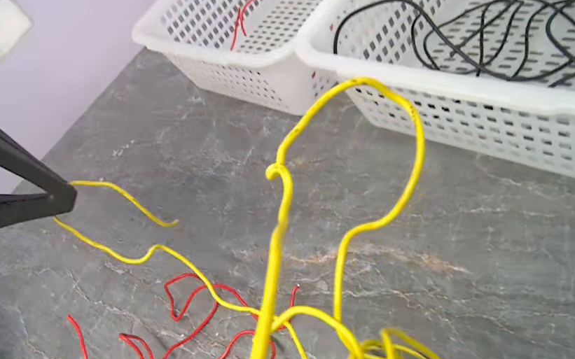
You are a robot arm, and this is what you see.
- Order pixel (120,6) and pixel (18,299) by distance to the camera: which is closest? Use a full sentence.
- Of the two, pixel (120,6) and pixel (18,299), the one nearest the camera is pixel (18,299).
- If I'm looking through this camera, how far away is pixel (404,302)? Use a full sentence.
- From the lens, pixel (404,302) is about 35.4cm away.
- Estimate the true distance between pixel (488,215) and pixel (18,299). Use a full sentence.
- The distance of pixel (488,215) from pixel (18,299) is about 48.2cm.
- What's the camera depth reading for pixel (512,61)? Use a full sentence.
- The camera's distance to pixel (512,61) comes out to 44.9cm.
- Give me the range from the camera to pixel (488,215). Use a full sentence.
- The camera's distance to pixel (488,215) comes out to 37.8cm.
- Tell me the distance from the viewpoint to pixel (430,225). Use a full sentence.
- Relative to the camera, pixel (430,225) sits at a depth of 38.7cm.
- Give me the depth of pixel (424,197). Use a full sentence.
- From the viewpoint of this photo, pixel (424,197) is 40.5cm away.
